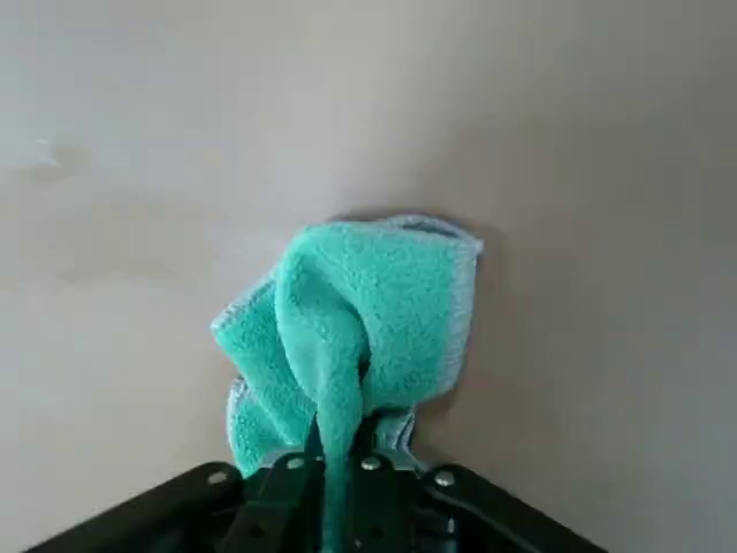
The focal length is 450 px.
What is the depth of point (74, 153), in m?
0.173
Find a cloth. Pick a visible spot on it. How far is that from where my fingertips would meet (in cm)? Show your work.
Where the fingertips would meet: at (346, 428), depth ≈ 15.6 cm
Cloth: at (377, 293), depth ≈ 12.6 cm
Ahead = object depth − fingertip depth = 12.6 − 15.6 = -3.0 cm
Right of the fingertips ≈ 1.0 cm
Down from the fingertips ≈ -4.8 cm
Distance = √(ahead² + right² + down²) = √((-3.0)² + 1.0² + (-4.8)²) = 5.7 cm
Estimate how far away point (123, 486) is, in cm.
21.2
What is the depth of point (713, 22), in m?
0.109
